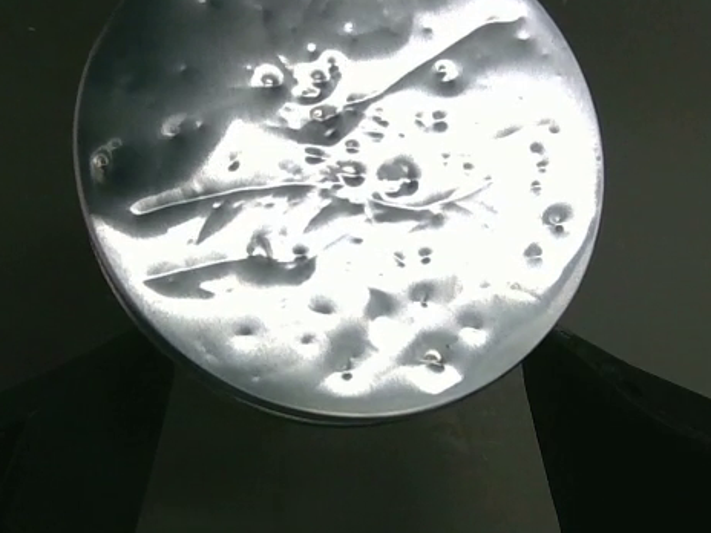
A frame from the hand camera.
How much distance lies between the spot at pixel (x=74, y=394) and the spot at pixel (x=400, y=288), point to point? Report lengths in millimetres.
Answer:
57 millimetres
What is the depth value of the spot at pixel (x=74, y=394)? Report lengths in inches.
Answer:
3.8 inches
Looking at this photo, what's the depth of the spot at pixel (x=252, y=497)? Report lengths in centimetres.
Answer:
17.8 centimetres
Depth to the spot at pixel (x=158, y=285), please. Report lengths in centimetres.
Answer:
8.1 centimetres
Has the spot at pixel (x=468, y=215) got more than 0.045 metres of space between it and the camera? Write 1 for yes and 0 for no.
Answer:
1
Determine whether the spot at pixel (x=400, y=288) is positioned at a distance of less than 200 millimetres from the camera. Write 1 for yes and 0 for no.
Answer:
1
